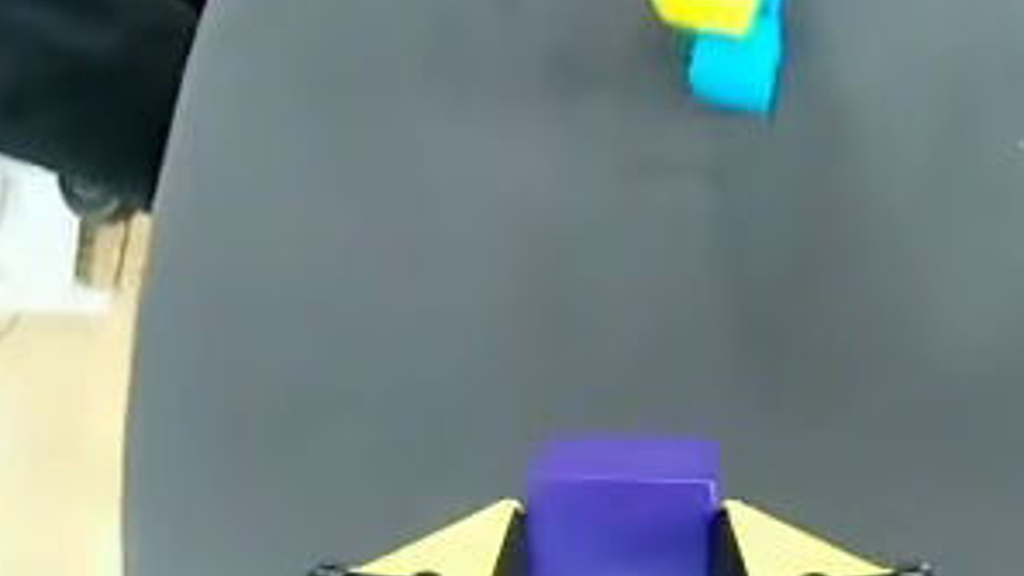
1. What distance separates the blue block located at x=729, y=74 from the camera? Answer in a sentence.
From where the picture was taken, the blue block located at x=729, y=74 is about 27.4 cm away.
